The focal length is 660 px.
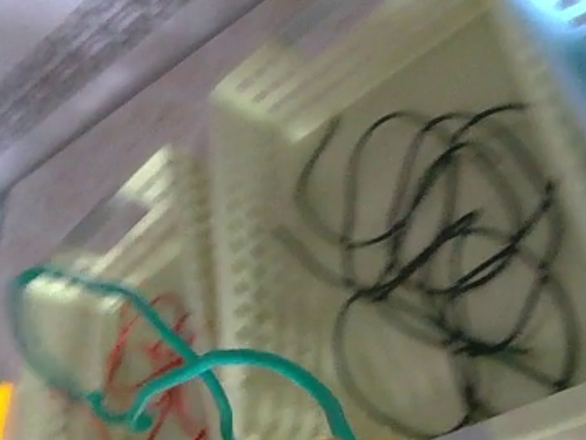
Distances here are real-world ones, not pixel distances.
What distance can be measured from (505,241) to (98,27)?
506 millimetres

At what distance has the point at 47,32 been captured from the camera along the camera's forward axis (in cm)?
69.5

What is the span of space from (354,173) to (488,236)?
122 millimetres

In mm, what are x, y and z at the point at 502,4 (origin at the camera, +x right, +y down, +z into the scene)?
(99, -102, 302)

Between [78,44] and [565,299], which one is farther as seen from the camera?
[78,44]

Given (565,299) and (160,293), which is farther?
(160,293)

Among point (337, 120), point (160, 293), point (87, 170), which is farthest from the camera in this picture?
point (87, 170)

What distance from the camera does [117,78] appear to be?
2.476ft

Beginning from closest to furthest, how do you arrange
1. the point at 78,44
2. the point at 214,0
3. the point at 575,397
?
the point at 575,397 → the point at 214,0 → the point at 78,44

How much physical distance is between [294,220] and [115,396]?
236mm

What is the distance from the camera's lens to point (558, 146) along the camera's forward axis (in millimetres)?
257

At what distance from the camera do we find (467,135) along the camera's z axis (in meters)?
0.393

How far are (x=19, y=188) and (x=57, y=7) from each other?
1.100 feet

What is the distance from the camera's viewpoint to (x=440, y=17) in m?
0.419

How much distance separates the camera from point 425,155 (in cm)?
41.1

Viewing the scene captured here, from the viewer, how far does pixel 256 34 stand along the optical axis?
2.016 ft

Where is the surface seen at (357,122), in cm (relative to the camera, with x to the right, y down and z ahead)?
(4.7, -7.0, 46.5)

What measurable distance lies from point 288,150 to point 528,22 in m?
0.235

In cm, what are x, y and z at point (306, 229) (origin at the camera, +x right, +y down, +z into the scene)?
(1.0, 0.7, 46.6)

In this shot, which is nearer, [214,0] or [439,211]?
[439,211]

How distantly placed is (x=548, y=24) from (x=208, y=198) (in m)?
0.262

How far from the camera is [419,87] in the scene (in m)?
0.435

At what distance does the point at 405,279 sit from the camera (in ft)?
1.270
